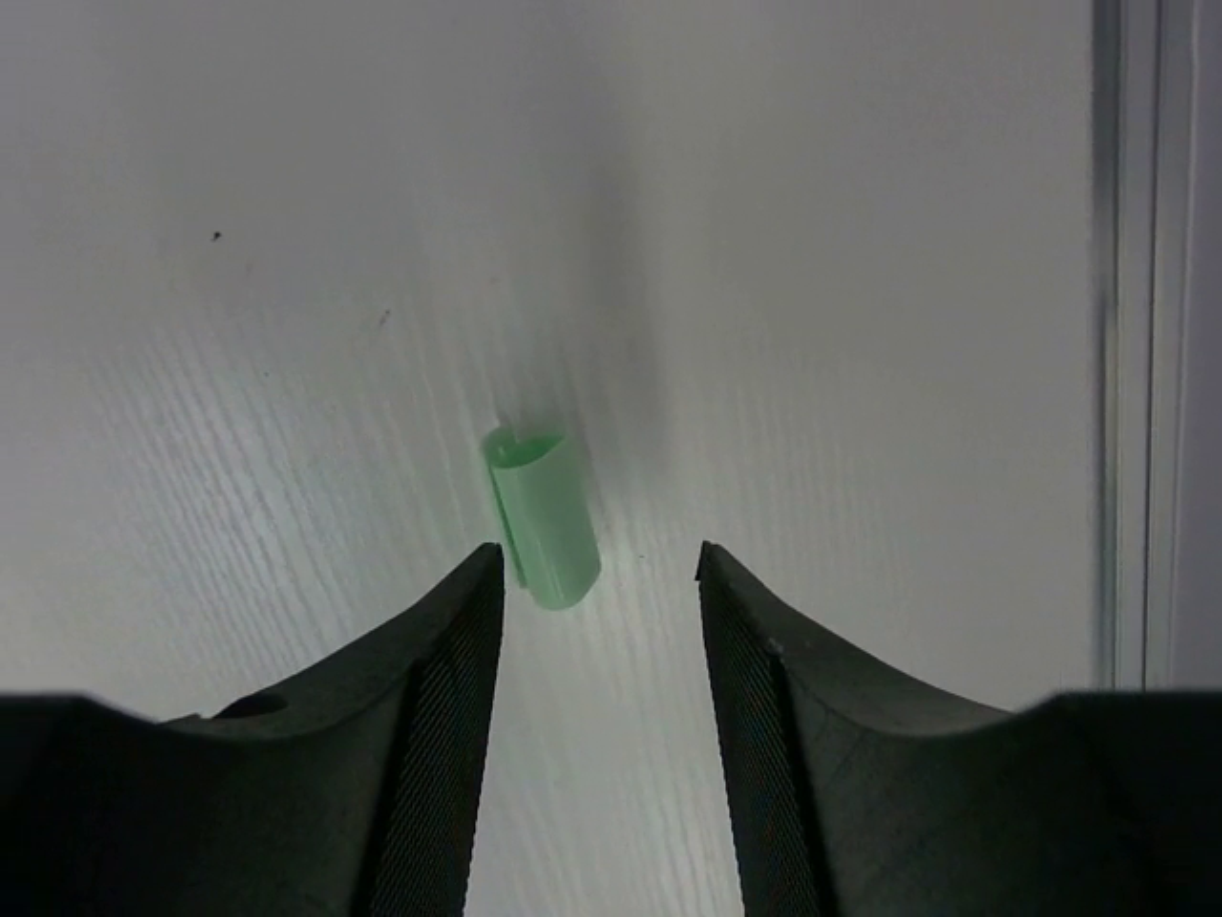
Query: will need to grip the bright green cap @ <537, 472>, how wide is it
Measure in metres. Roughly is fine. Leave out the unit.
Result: 0.02
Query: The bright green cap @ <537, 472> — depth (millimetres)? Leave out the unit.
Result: 183
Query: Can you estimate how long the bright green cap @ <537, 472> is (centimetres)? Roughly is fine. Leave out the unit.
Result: 4
